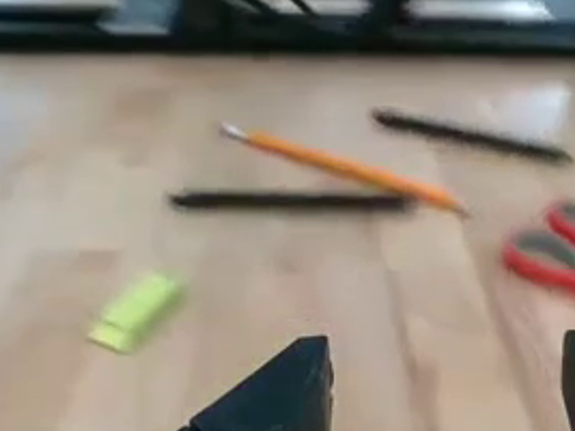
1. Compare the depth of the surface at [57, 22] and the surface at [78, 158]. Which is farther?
The surface at [57, 22]
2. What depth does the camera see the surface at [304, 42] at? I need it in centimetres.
About 61.6 cm
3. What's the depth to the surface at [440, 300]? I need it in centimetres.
About 34.5 cm
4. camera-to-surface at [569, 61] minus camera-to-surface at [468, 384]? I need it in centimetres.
About 32.2 cm
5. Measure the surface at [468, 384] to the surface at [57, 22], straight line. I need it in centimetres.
About 50.9 cm
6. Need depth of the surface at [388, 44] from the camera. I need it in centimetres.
About 61.6 cm
